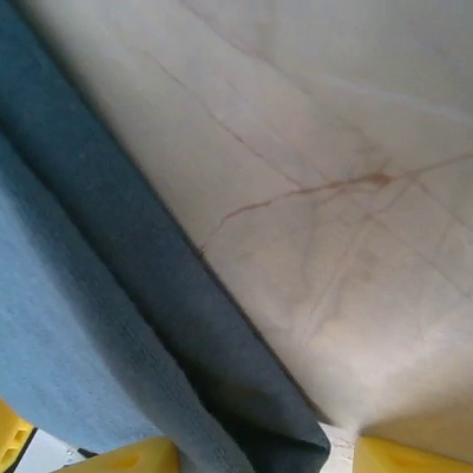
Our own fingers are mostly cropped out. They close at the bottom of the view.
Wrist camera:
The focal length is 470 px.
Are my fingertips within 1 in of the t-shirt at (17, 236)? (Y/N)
N.
